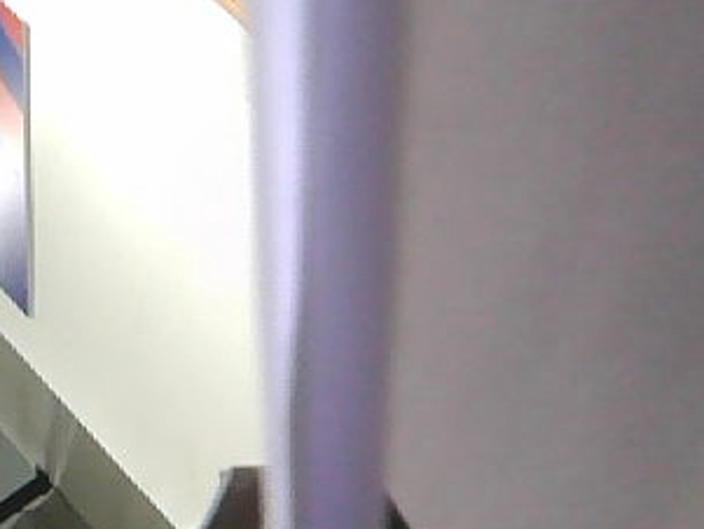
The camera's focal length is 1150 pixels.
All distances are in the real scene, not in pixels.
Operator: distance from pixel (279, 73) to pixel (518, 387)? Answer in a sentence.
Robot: A straight line from pixel (279, 73) to pixel (518, 387) would be 51.1 centimetres long.
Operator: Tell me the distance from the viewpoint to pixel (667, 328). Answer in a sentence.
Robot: In this image, the depth of pixel (667, 328) is roughly 47.9 centimetres.
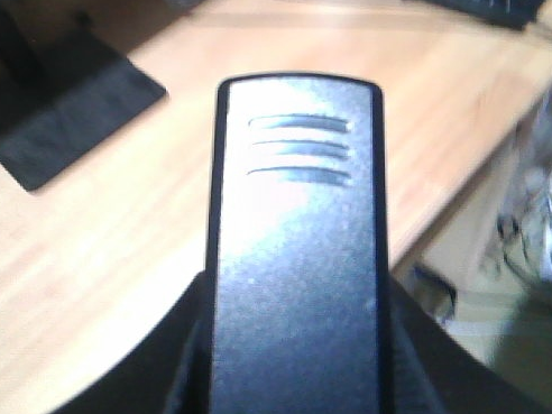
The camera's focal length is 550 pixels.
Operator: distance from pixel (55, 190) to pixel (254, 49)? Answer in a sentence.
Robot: A straight line from pixel (55, 190) to pixel (254, 49) would be 25.9 centimetres long.
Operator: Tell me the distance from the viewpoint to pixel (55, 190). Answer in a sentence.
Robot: In this image, the depth of pixel (55, 190) is roughly 54.2 centimetres.
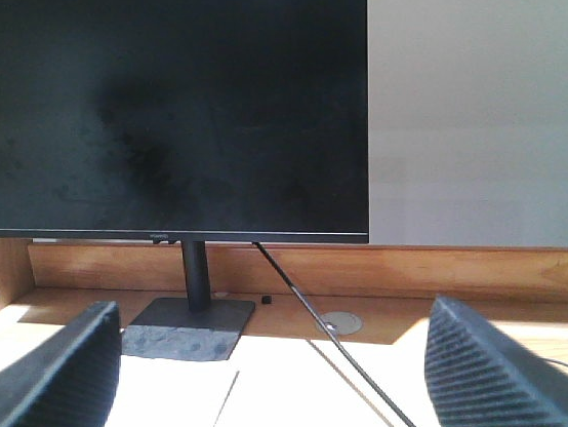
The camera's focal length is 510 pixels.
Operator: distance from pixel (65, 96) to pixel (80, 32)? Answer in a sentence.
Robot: A straight line from pixel (65, 96) to pixel (80, 32) would be 8.3 centimetres long.
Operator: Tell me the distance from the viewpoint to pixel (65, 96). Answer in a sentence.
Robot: In this image, the depth of pixel (65, 96) is roughly 64.9 centimetres.
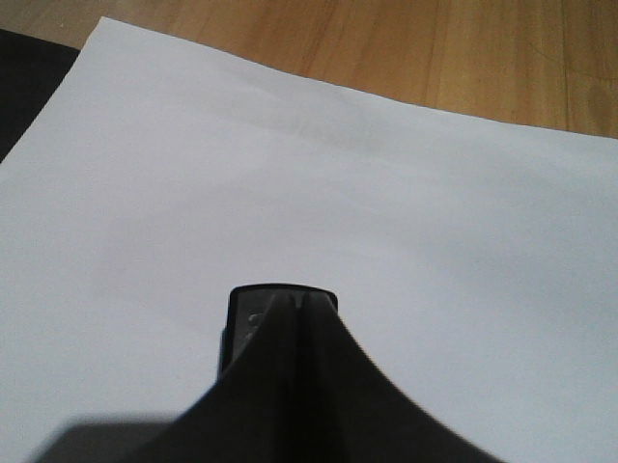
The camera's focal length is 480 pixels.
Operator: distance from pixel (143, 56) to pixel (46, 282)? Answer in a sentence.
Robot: A straight line from pixel (143, 56) to pixel (46, 282) would be 14.0 centimetres long.
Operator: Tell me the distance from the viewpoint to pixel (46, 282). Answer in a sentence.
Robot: In this image, the depth of pixel (46, 282) is roughly 21.2 centimetres.
